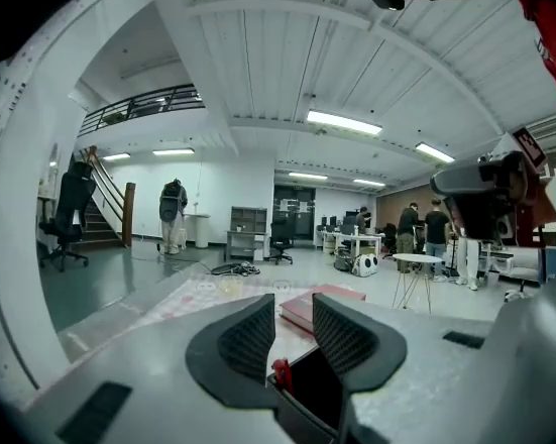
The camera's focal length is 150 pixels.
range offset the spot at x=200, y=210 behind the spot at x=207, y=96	1.99 meters.
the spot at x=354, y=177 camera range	4.66 meters.
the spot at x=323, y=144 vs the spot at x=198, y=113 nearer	The spot at x=198, y=113.
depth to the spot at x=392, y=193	4.92 meters.
